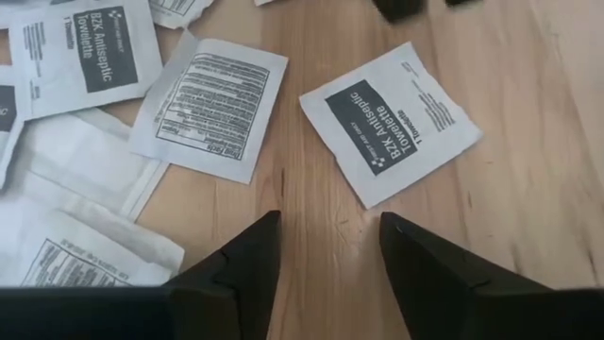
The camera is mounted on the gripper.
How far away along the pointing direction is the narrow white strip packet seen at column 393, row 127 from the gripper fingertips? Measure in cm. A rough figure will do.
2
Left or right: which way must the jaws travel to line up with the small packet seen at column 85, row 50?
left
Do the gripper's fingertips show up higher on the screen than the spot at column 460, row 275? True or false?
true
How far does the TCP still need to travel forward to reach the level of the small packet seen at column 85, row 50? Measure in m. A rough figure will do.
0.04
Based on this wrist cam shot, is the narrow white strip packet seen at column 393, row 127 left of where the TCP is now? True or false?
false
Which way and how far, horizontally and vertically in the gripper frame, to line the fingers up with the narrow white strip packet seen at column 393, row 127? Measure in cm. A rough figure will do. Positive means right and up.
(2, 3)
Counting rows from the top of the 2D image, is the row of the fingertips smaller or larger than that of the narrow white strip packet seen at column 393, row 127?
larger
